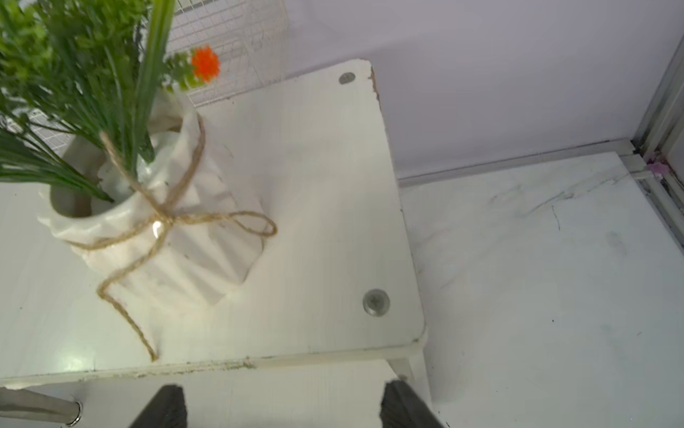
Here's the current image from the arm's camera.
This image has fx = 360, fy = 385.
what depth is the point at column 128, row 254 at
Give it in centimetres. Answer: 14.0 cm.
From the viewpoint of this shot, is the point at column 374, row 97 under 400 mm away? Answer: Yes.
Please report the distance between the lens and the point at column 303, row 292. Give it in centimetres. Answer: 18.5 cm.
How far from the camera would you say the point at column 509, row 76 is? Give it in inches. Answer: 20.3 in.
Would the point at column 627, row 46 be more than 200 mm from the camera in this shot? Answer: Yes.
